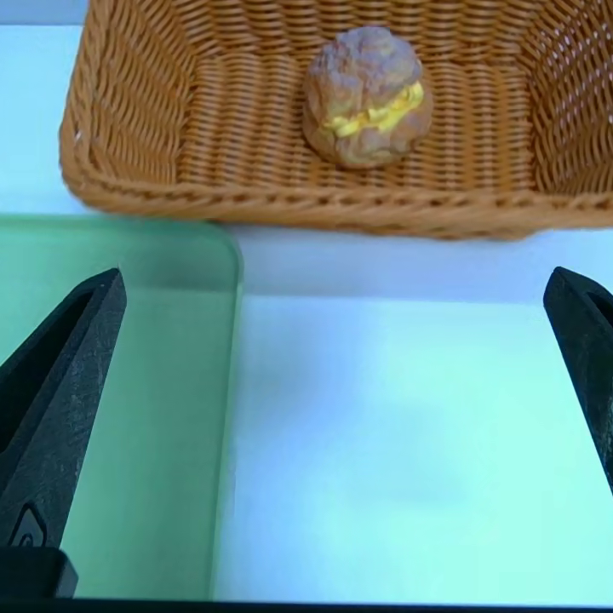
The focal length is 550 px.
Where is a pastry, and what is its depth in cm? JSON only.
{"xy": [366, 96], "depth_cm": 29.8}
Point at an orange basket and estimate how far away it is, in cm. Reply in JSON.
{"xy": [146, 111], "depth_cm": 32.9}
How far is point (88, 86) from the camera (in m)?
0.281
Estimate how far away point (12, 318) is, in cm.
33.2
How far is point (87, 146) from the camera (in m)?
0.271
